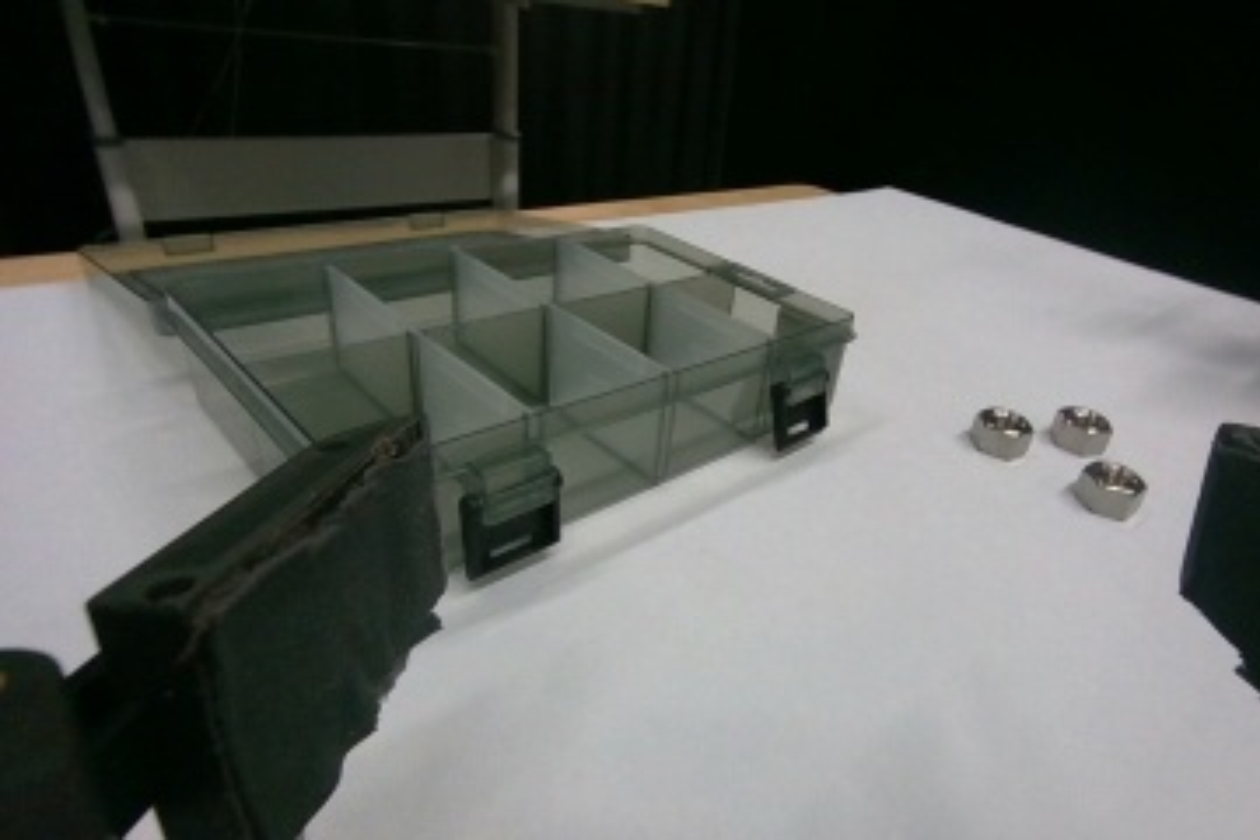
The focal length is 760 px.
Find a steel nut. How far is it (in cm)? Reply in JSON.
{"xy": [1079, 428], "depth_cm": 31.0}
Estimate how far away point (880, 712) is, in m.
0.181
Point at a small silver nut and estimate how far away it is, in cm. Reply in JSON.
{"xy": [1111, 488], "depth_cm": 26.9}
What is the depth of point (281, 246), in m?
0.366
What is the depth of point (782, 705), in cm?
17.8
